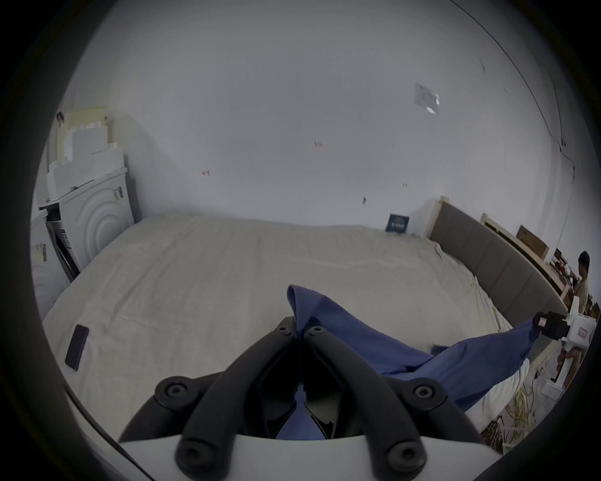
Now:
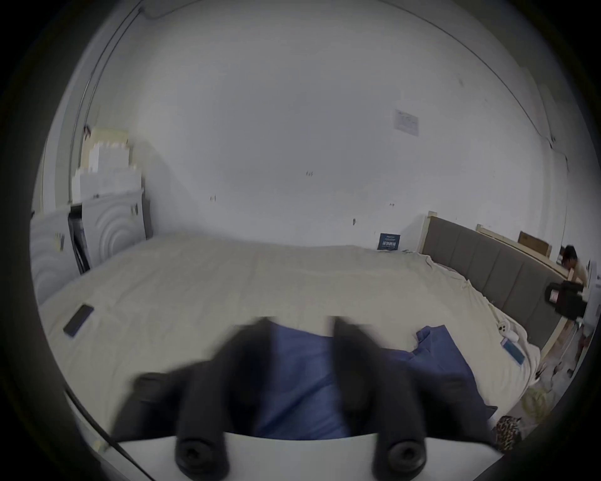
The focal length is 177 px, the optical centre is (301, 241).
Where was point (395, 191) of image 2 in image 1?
[410, 171]
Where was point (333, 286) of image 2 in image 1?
[348, 281]
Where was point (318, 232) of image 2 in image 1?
[325, 211]
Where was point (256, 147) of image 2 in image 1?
[256, 113]
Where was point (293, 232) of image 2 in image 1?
[297, 209]
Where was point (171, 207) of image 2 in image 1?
[159, 185]
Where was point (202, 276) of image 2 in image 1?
[201, 274]
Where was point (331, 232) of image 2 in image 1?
[339, 211]
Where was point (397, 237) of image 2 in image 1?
[406, 219]
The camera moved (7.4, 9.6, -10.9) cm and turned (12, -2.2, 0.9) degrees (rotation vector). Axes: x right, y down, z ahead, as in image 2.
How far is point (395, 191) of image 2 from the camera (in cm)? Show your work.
In image 1: (410, 171)
Lens distortion: too large to triangulate
Estimated depth ≈ 112.0 cm
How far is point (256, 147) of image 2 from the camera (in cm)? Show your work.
In image 1: (256, 113)
Lens distortion: too large to triangulate
Estimated depth ≈ 101.2 cm
